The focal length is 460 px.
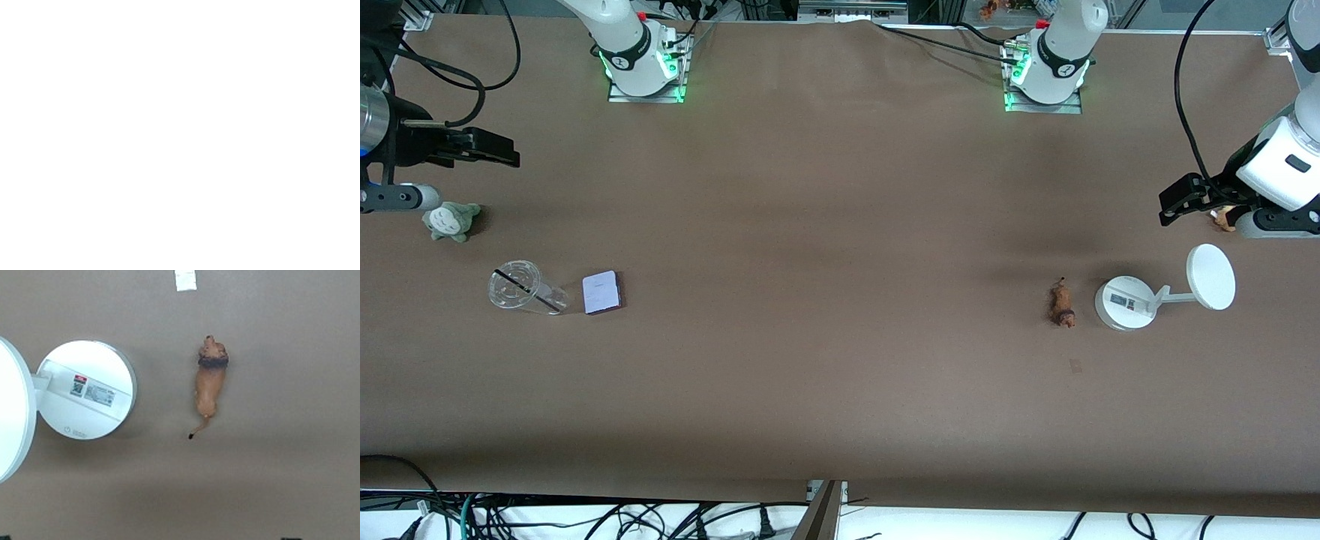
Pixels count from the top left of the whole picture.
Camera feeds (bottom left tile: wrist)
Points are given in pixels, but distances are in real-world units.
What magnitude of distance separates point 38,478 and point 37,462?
2.0cm

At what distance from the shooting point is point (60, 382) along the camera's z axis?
1.754 feet

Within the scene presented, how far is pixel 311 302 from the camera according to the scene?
0.54 meters

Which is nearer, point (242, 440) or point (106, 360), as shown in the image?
point (106, 360)

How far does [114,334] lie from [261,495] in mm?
271

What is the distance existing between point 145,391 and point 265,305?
7.08 inches

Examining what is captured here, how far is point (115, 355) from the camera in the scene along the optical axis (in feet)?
1.71

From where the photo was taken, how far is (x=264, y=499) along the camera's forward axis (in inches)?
22.67

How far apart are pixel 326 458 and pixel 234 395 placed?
13.7 cm

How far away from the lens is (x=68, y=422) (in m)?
0.54

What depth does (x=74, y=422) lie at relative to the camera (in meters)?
0.54

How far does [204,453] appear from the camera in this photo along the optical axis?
1.870 ft

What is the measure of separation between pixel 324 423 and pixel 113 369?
0.26 m

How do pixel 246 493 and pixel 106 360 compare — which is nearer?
pixel 106 360

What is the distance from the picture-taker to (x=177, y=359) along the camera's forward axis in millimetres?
555

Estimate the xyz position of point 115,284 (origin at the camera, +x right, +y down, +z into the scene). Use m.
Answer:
(-0.078, -0.146, 0.544)

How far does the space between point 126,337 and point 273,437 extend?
21.9 centimetres

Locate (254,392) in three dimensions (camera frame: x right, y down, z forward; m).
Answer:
(0.092, -0.016, 0.558)

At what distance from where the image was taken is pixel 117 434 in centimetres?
57.0

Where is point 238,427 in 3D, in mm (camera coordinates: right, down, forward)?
(72, 27, 564)

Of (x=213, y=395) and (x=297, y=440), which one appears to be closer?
(x=213, y=395)
